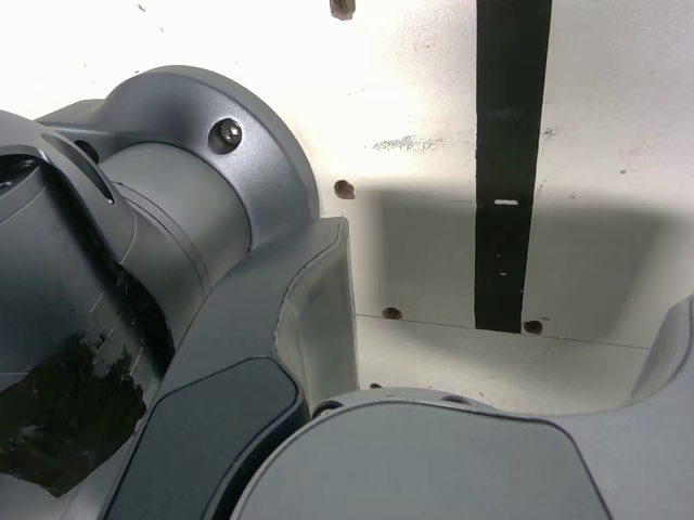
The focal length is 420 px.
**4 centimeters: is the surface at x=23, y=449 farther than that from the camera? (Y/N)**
Y

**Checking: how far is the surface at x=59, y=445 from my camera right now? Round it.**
10 centimeters

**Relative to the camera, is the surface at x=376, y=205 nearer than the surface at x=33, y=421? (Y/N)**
N

